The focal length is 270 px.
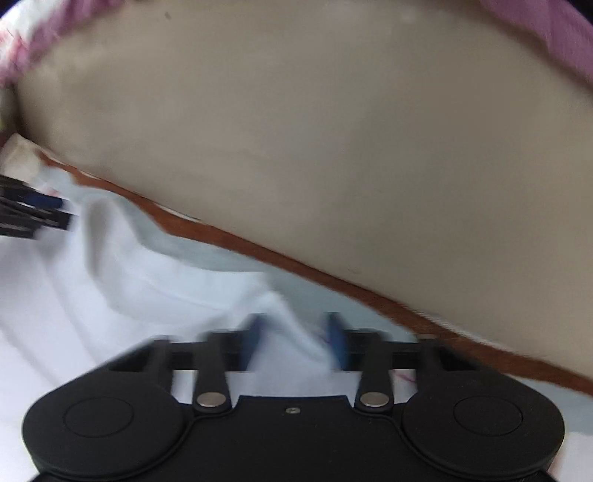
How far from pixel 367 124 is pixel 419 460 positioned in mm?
126

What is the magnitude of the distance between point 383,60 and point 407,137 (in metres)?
0.037

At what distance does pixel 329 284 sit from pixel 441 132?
0.416 ft

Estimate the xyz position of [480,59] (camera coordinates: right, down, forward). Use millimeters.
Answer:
(72, -76, 66)

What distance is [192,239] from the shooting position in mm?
223

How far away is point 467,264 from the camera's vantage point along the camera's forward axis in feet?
0.442

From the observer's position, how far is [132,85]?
167 mm

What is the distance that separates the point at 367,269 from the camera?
0.179m

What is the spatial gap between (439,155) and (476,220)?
0.039 m

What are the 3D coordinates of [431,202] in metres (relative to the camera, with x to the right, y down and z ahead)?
(0.069, -0.027, 0.124)

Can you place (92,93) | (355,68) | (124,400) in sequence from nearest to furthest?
(124,400), (355,68), (92,93)

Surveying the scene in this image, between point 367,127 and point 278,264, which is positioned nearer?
point 367,127

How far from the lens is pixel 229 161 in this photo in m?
0.177

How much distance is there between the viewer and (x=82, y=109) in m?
0.226

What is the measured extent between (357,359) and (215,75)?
16.3cm

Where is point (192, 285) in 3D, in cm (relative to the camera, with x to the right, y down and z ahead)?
(-6.1, 1.7, 16.0)

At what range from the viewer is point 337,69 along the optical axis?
10.2 centimetres

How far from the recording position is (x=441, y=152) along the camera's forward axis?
0.104 m

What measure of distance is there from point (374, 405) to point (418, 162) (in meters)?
0.105

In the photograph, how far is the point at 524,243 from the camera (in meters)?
0.105

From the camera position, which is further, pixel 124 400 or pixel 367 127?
pixel 367 127

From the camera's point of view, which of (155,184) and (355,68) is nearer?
(355,68)

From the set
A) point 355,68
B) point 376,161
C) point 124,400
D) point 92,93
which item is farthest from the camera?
point 92,93
